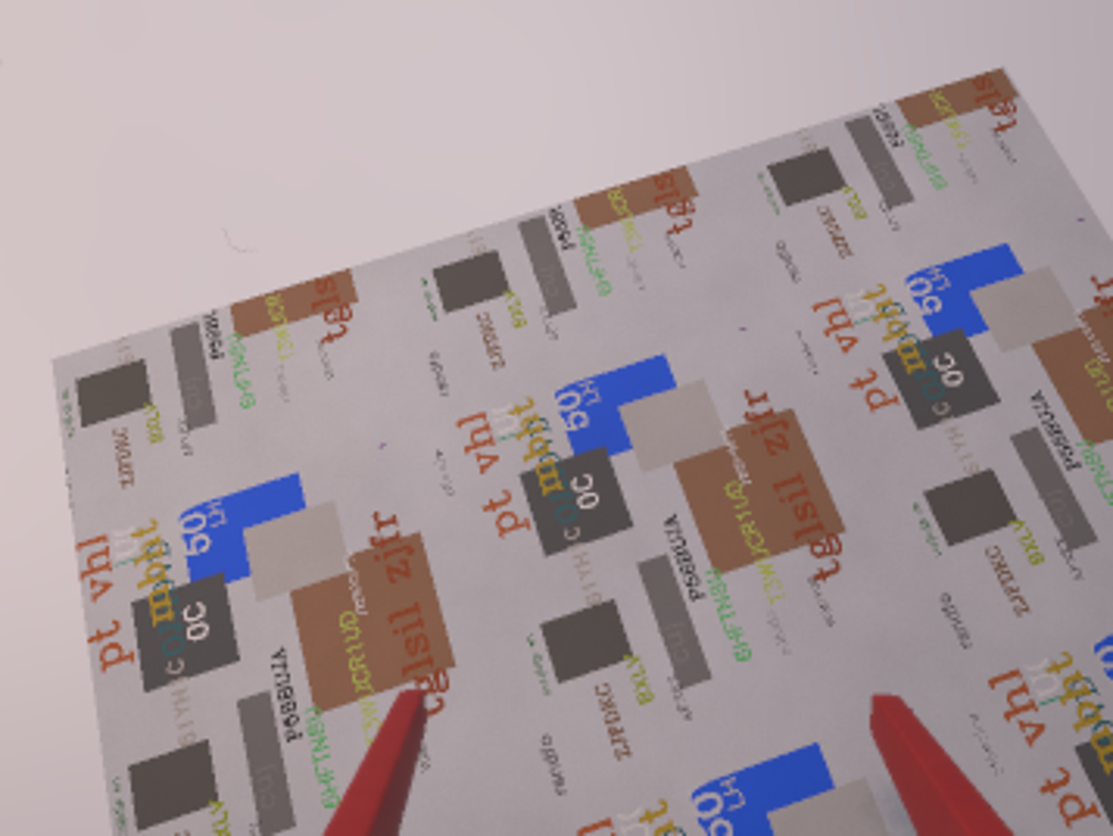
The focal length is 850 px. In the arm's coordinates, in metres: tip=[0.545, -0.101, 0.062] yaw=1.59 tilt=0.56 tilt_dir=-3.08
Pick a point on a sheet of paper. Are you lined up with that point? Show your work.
Sheet of paper: at (687, 606)
Where the gripper would land: (633, 698)
Gap right in the picture ≈ 0.014 m
Gap up in the picture ≈ 0.022 m
Picture right, in the arm's axes = (cos(yaw), sin(yaw)) = (cos(1.59), sin(1.59)) = (-0.019, 1.000)
Picture up, in the arm's axes = (-sin(yaw), cos(yaw)) = (-1.000, -0.019)
Move = gap right × picture right + gap up × picture up = 0.014 × (-0.019, 1.000) + 0.022 × (-1.000, -0.019) = (-0.022, 0.014) m
New position = tip + move = (0.545, -0.101) + (-0.022, 0.014) = (0.523, -0.087) m
Length of the move = √((-0.022)² + 0.014²) = 0.026 m
Lined up (within 0.02 m)? 0.026 ≥ 0.02, so no
